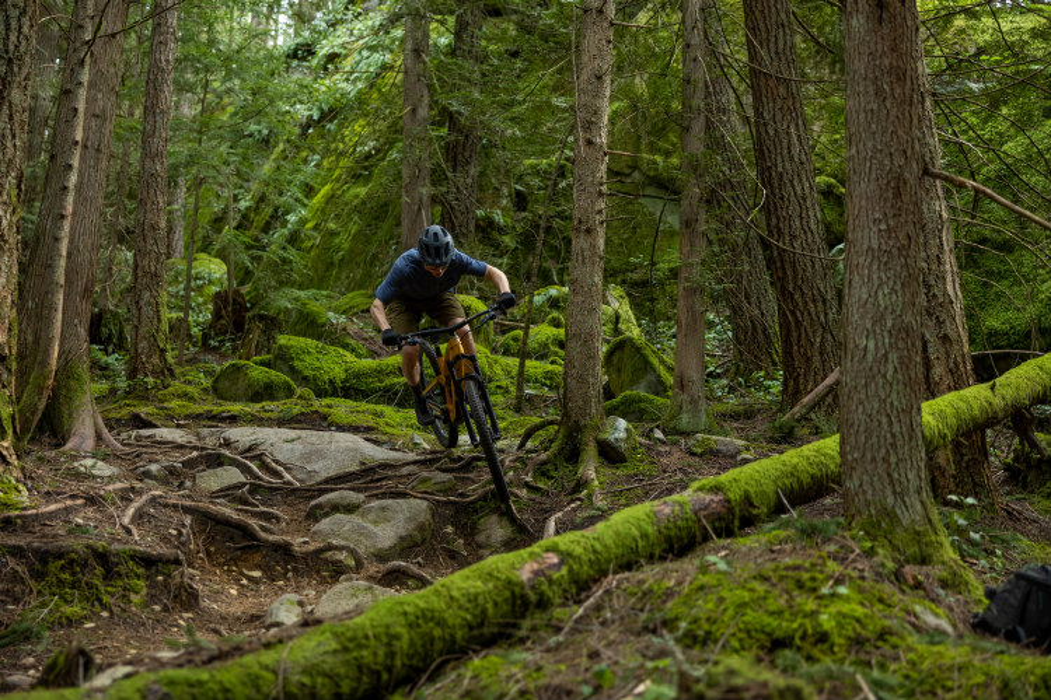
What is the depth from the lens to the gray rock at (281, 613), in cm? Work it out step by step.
Opposite edges: (264, 614), (303, 614)
Physical size across the view ≈ 22.7 cm
Size in the image = 303 - 264 = 39 px
Focal length ≈ 780 px
Distance from the camera = focal length · physical size / size in the image = 780 · 22.7 / 39 = 454.0 cm
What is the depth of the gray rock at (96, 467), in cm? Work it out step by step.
Opposite edges: (74, 461), (118, 475)
Physical size across the view ≈ 37.4 cm
Size in the image = √((118 - 74)² + (475 - 461)²) = 46 px
Distance from the camera = focal length · physical size / size in the image = 780 · 37.4 / 46 = 634.2 cm
